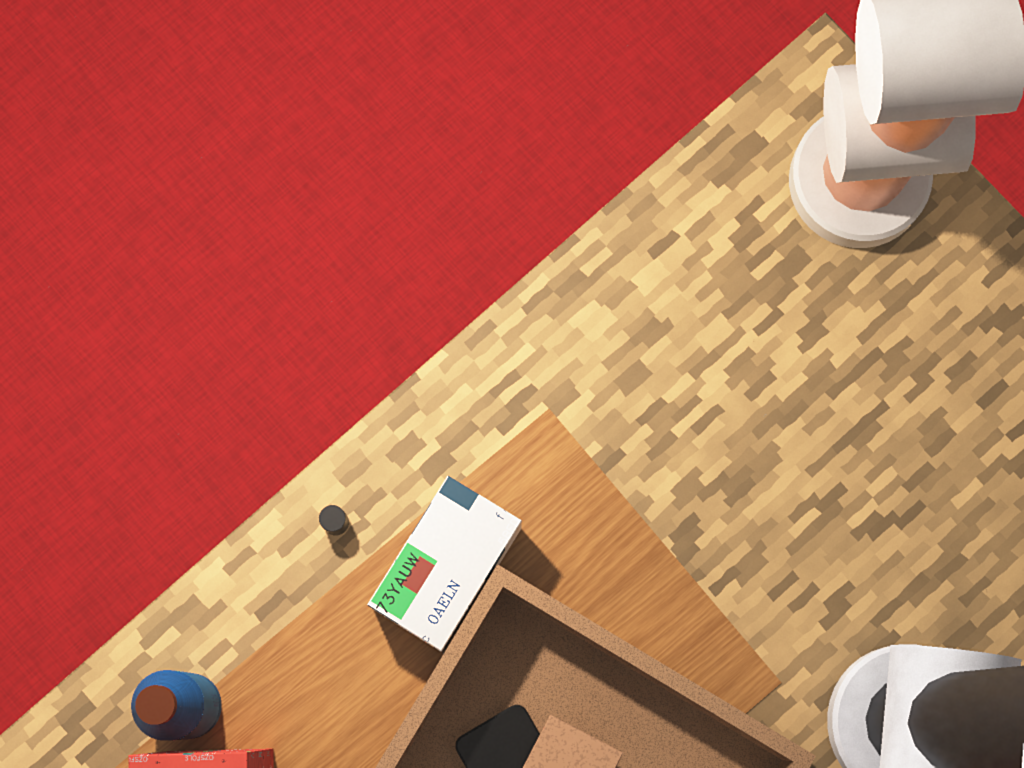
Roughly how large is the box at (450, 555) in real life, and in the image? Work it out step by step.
Physical size ≈ 12.5 cm
Edge pixels: (405, 629), (486, 499)
Size in pixels = √((486 - 405)² + (629 - 499)²) = 153 px
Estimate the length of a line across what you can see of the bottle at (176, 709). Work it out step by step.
Physical size ≈ 5.3 cm
Edge pixels: (176, 671), (176, 739)
Size in pixels = 739 - 671 = 68 px
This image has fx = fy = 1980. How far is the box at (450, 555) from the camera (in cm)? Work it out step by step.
Distance = focal length · physical size / size in pixels = 1980 · 12.5 / 153 = 161.8 cm
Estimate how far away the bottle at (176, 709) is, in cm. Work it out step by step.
Distance = focal length · physical size / size in pixels = 1980 · 5.3 / 68 = 154.3 cm
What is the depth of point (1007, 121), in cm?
257.6
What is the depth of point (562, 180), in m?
2.563
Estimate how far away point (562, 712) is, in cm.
167.3
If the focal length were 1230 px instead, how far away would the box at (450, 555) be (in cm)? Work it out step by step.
Distance = focal length · physical size / size in pixels = 1230 · 12.5 / 153 = 100.5 cm
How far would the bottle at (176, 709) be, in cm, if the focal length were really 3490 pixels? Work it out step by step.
Distance = focal length · physical size / size in pixels = 3490 · 5.3 / 68 = 272.0 cm
